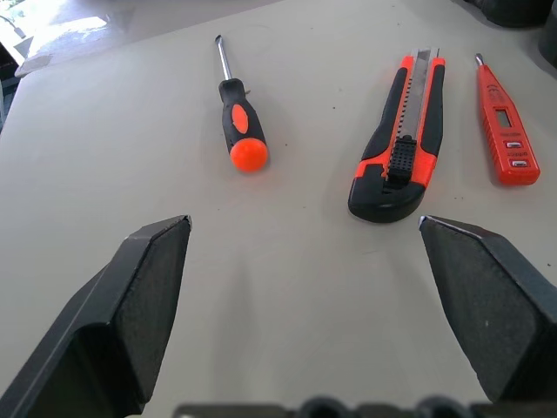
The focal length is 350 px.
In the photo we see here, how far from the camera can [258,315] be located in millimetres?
151

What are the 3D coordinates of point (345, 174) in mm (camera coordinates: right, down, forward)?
(35, -19, 184)

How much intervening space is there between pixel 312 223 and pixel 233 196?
0.046m

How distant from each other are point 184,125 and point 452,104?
166mm

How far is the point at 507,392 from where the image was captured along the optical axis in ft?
0.213

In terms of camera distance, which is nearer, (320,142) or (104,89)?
(320,142)

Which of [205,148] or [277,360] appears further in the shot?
[205,148]

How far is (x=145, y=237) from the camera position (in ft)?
0.254

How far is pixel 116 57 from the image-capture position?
30.0cm

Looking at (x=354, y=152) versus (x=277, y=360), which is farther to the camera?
(x=354, y=152)

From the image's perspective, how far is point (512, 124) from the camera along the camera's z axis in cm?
18.1

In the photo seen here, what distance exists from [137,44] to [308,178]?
0.745 ft

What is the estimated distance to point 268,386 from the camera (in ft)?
0.443

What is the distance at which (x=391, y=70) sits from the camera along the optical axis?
0.732 feet

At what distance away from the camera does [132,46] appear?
1.000 feet

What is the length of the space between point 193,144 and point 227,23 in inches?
5.67

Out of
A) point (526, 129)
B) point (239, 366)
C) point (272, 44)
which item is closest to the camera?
point (239, 366)

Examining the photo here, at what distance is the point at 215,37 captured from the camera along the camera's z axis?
284 mm

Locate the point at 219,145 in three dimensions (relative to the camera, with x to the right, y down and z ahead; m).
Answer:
(-0.036, -0.039, 0.210)

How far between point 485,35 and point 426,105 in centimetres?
8.6

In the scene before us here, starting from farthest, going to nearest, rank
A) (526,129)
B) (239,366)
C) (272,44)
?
(272,44)
(526,129)
(239,366)

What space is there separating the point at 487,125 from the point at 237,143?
0.450 ft

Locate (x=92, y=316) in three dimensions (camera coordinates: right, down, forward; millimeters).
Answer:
(-32, 18, 58)
